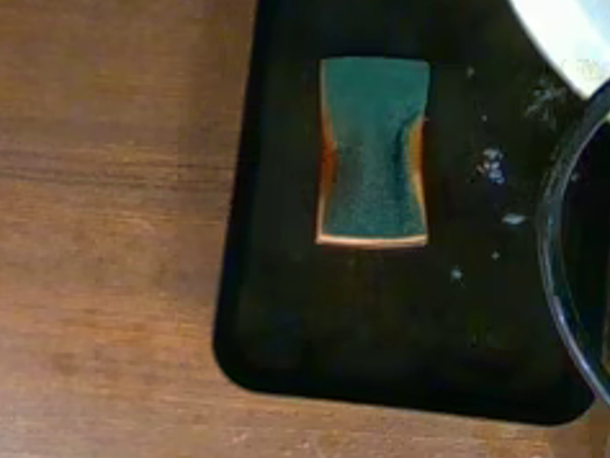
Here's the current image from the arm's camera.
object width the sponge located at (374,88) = 1.9 inches
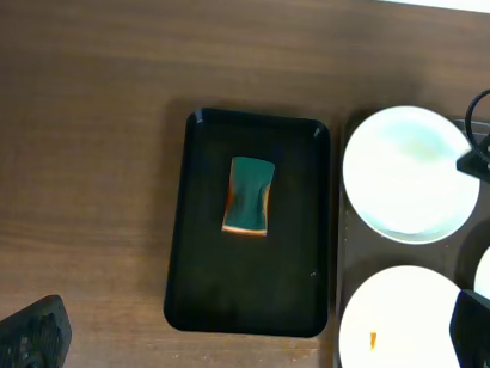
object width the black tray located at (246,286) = 7.8 inches
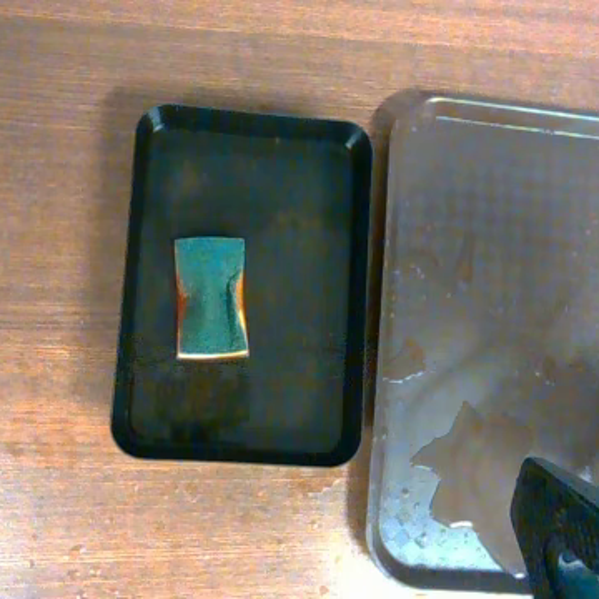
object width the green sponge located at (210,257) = 1.9 inches
